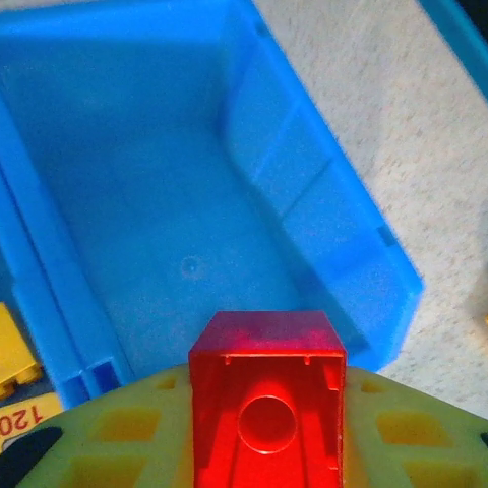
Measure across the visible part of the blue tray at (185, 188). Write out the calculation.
True size ~ 14.9 cm
Edges: (33, 245), (329, 130)
Apparent size = sqrt((329 - 33)**2 + (245 - 130)**2) = 318 px
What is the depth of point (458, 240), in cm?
35.4
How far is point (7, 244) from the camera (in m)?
0.148
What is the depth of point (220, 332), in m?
0.083
